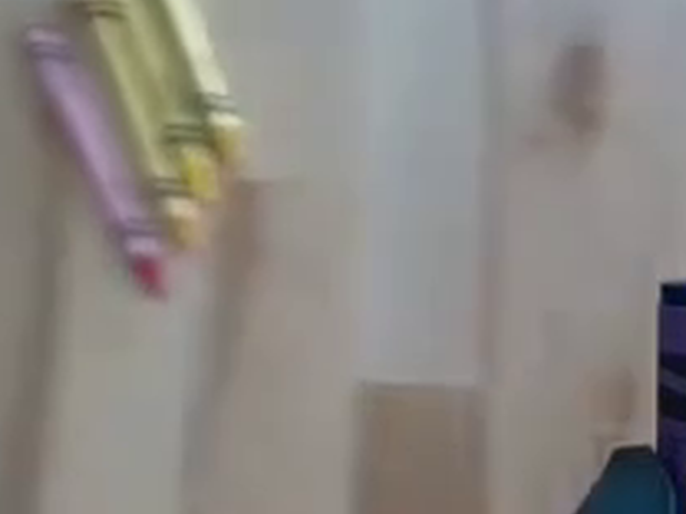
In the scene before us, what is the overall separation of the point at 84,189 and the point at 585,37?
0.542 ft

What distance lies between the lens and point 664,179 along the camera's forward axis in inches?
13.51

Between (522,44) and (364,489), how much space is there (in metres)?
0.153

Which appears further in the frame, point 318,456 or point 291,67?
point 291,67

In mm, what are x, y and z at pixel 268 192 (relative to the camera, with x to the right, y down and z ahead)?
(-21, -20, 355)

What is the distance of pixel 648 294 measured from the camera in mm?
336

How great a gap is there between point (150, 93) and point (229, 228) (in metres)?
0.050

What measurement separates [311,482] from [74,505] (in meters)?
0.068

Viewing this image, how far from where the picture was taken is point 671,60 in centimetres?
35.1

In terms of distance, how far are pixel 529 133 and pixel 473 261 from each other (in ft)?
0.154

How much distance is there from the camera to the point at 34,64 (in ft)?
1.213

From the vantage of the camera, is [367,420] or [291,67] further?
[291,67]

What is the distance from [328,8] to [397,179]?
0.061 m

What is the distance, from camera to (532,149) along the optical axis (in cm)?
35.0

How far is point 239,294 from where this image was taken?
349 millimetres

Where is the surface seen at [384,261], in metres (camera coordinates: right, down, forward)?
(0.014, 0.002, 0.347)

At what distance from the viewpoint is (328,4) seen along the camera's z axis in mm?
366

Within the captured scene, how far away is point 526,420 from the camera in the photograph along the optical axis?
1.089ft

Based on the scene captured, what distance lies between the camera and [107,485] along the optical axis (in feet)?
1.117

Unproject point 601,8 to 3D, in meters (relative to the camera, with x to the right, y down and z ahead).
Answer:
(0.087, -0.084, 0.357)
